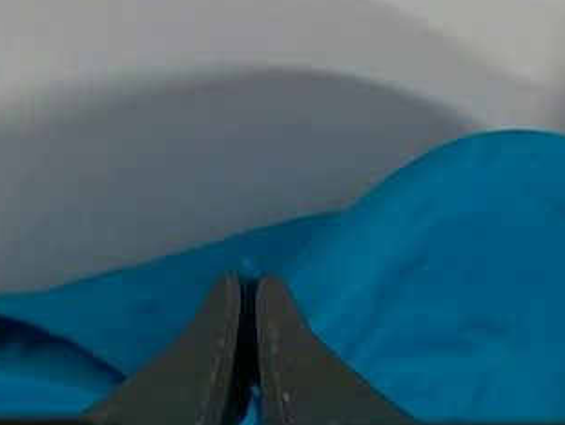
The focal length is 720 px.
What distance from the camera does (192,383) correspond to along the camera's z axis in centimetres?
8.9

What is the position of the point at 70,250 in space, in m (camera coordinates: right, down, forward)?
(-0.078, 0.014, 0.260)

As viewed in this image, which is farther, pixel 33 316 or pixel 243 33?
pixel 243 33

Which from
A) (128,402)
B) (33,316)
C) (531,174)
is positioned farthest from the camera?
(531,174)

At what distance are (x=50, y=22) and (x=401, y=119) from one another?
0.19 metres

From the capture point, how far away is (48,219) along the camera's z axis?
25.2cm

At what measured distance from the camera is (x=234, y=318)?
11.7 cm

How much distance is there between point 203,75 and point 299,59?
52mm

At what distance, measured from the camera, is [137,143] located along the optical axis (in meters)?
0.27

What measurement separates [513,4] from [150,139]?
24.9 centimetres

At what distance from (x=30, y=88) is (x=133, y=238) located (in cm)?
7.0

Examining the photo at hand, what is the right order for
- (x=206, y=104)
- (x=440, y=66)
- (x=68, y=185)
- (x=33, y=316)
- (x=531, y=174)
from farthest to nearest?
(x=440, y=66) → (x=531, y=174) → (x=206, y=104) → (x=68, y=185) → (x=33, y=316)

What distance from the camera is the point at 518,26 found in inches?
16.58

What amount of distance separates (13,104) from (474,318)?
0.29 meters

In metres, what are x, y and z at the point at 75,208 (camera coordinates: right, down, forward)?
(-0.076, -0.001, 0.259)

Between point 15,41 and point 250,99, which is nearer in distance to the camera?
point 15,41

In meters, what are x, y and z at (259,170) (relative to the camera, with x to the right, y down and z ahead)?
(-0.010, -0.018, 0.312)

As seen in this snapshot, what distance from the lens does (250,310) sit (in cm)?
13.1

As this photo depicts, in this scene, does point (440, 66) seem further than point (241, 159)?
Yes

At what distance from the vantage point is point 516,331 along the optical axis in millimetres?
452

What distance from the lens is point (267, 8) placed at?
299 millimetres

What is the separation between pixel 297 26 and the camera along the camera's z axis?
0.31 metres
